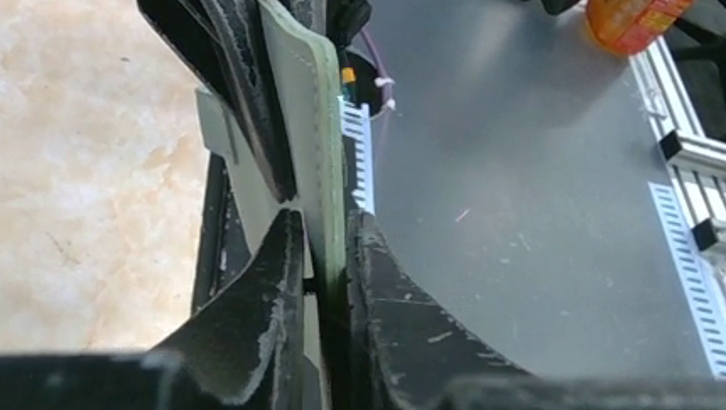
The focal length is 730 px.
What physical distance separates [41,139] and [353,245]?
0.490m

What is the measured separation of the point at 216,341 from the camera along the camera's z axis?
8.4 cm

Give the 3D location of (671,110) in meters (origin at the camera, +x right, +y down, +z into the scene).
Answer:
(0.388, -0.121, 0.932)

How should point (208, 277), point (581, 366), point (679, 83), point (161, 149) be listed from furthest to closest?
1. point (679, 83)
2. point (581, 366)
3. point (161, 149)
4. point (208, 277)

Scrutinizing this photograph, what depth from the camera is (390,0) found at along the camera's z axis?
82.4cm

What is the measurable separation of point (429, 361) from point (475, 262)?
58.5 centimetres

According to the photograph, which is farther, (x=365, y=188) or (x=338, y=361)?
(x=365, y=188)

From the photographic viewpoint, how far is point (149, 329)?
1.655ft

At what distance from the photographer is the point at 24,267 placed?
0.490m

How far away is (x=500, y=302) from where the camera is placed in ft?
2.108

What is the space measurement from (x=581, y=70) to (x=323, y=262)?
837 mm

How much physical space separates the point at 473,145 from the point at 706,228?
272 millimetres

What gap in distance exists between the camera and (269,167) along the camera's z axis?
156mm

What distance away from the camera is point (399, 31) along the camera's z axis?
2.617ft

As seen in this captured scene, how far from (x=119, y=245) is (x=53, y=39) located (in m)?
0.205

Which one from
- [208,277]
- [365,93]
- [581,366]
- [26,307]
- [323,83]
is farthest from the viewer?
[365,93]

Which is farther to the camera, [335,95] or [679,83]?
[679,83]

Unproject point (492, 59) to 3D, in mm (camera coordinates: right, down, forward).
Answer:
(147, -168, 837)

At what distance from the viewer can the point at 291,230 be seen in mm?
130

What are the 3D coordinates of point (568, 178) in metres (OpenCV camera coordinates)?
(0.213, -0.029, 0.773)

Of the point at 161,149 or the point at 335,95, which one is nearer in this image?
the point at 335,95

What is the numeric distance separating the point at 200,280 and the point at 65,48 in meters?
0.239

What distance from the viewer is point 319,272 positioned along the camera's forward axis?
0.424 feet
